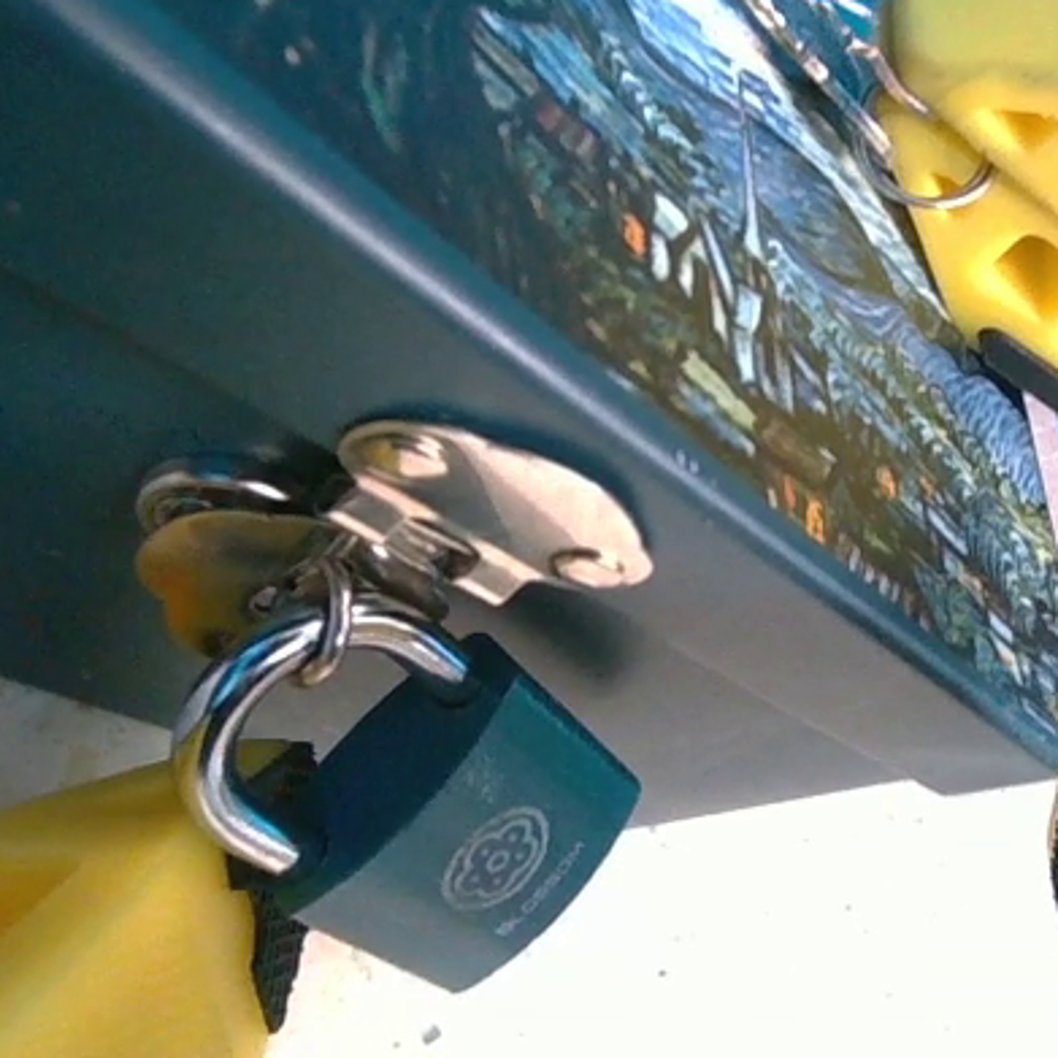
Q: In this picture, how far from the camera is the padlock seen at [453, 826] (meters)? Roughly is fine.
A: The padlock seen at [453, 826] is at a depth of 0.08 meters.
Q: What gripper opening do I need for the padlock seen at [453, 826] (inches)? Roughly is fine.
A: Measured across, the padlock seen at [453, 826] comes to 1 inch.
